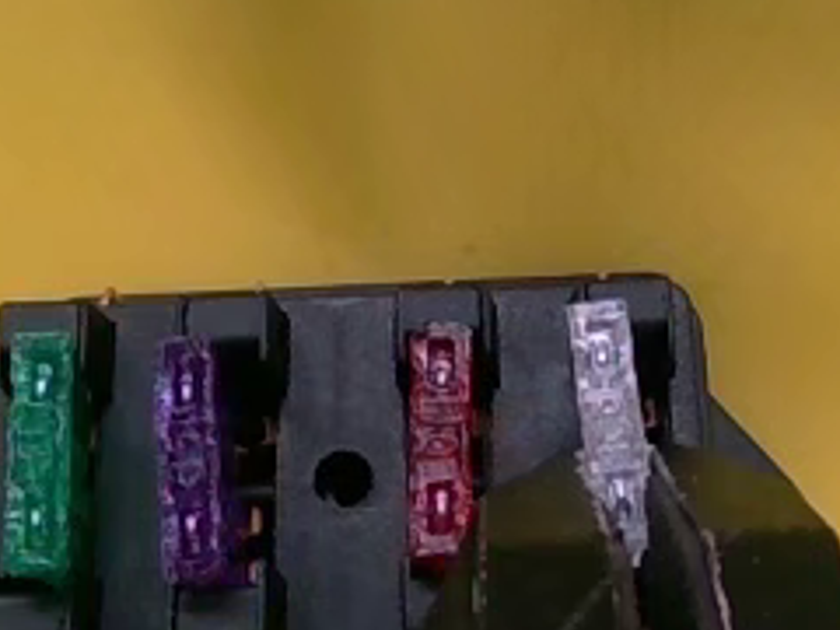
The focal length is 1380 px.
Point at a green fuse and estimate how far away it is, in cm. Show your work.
Pixel: (36, 467)
Edges: (36, 581), (52, 329)
Size in the image = √((52 − 36)² + (581 − 329)²) = 253 px
Actual size ≈ 2.3 cm
Depth = focal length × actual size ÷ size in the image = 1380 × 2.3 ÷ 253 = 12.5 cm
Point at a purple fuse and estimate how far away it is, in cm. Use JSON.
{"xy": [190, 467], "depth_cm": 12.2}
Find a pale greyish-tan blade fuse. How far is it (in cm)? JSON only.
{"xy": [607, 379], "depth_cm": 10.8}
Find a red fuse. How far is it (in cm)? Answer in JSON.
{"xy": [435, 404], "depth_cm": 12.4}
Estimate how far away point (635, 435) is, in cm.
10.2
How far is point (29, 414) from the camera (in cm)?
12.2
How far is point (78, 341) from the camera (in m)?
0.126
